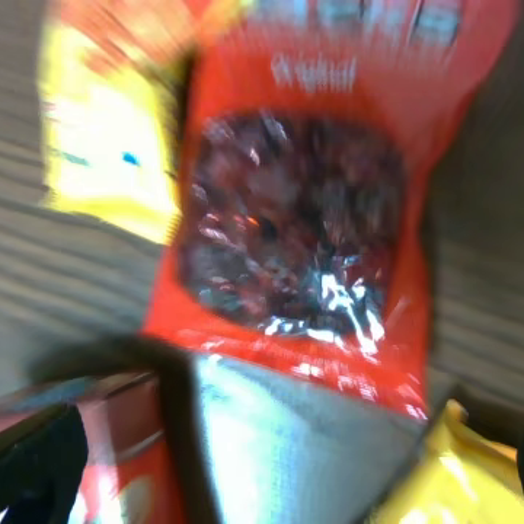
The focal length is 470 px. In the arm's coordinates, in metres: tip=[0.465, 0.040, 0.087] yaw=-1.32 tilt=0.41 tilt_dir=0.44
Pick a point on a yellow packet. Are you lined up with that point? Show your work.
Yellow packet: pixel (460, 488)
Spot straight below the gripper: (310, 352)
Gap right in the image ~ 0.054 m
Gap up in the image ~ -0.051 m
Image right, in the arm's axes = (cos(yaw), sin(yaw)) = (cos(-1.32), sin(-1.32)) = (0.248, -0.969)
Image up, in the arm's axes = (-sin(yaw), cos(yaw)) = (0.969, 0.248)
Move = gap right * image right + gap up * image up = 0.054 * (0.248, -0.969) + (-0.051) * (0.969, 0.248) = (-0.036, -0.065) m
Goal = tip + move = (0.465, 0.040) + (-0.036, -0.065) = (0.429, -0.025) m
Length of the move = sqrt((-0.036)**2 + (-0.065)**2) = 0.074 m
Lined up (within 0.02 m)? 0.074 >= 0.02, so no
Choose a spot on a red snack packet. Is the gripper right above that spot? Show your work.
Red snack packet: pixel (338, 82)
Spot straight below the gripper: (310, 352)
Gap right in the image ~ 0.008 m
Gap up in the image ~ 0.091 m
Image right, in the arm's axes = (cos(yaw), sin(yaw)) = (cos(-1.32), sin(-1.32)) = (0.248, -0.969)
Image up, in the arm's axes = (-sin(yaw), cos(yaw)) = (0.969, 0.248)
Move = gap right * image right + gap up * image up = 0.008 * (0.248, -0.969) + 0.091 * (0.969, 0.248) = (0.090, 0.015) m
Goal = tip + move = (0.465, 0.040) + (0.090, 0.015) = (0.555, 0.055) m
Length of the move = sqrt(0.090**2 + 0.015**2) = 0.091 m
Lined up (within 0.02 m)? 0.091 >= 0.02, so no
